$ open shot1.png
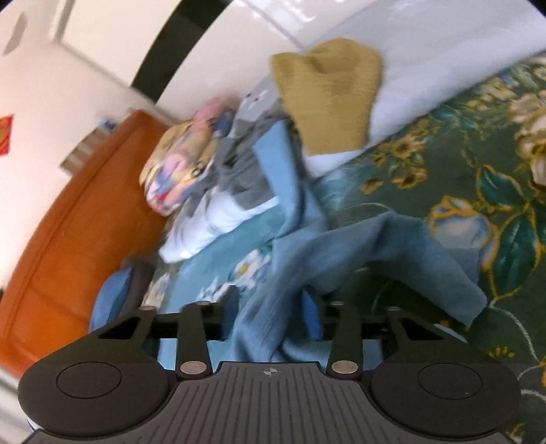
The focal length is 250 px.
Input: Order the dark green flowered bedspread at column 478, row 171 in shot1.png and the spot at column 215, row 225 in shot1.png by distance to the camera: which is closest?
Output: The dark green flowered bedspread at column 478, row 171 in shot1.png
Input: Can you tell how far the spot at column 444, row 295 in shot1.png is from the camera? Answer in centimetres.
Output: 12 centimeters
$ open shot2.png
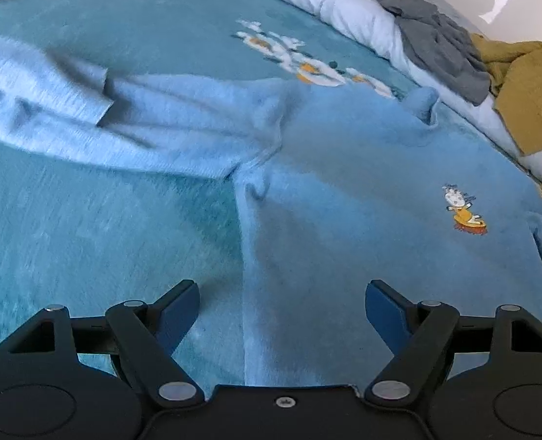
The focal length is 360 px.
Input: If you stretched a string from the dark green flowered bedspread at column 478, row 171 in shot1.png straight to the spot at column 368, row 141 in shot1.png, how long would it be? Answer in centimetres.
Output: 16 centimeters
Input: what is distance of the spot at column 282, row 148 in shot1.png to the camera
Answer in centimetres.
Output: 37 centimeters
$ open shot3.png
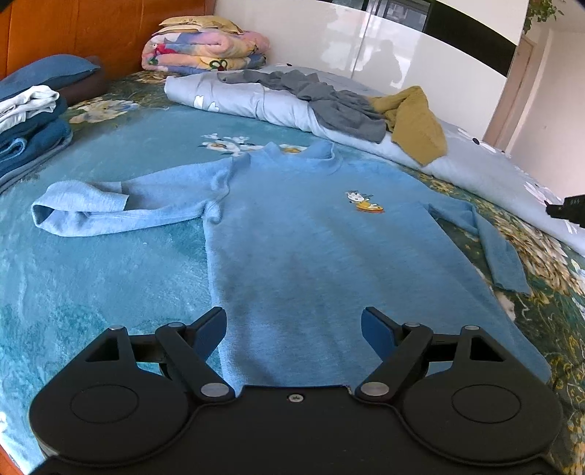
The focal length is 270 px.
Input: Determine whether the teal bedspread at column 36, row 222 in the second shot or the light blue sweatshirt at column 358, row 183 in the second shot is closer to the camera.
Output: The teal bedspread
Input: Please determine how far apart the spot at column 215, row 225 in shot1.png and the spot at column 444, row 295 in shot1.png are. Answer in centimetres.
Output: 49 centimeters
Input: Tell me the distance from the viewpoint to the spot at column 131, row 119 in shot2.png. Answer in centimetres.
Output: 21 centimeters
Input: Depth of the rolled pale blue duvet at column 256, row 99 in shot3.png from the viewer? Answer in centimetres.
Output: 54 centimeters
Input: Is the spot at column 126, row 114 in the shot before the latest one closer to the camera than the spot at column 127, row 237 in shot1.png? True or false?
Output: True
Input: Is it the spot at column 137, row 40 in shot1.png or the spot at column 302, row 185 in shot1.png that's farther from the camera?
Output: The spot at column 137, row 40 in shot1.png
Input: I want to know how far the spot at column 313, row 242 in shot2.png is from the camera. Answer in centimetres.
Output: 21 centimeters
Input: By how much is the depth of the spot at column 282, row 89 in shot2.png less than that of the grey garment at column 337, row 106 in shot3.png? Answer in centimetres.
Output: 22 centimeters
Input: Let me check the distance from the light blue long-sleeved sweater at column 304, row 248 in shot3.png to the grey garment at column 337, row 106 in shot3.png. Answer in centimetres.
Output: 38 centimeters
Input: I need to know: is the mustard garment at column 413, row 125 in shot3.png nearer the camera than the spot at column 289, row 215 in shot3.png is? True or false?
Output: False
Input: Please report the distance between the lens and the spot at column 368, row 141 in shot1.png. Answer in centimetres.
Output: 31 centimeters
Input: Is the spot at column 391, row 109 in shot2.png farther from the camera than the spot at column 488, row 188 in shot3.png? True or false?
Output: False
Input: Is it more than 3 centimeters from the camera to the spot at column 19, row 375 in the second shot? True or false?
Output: True
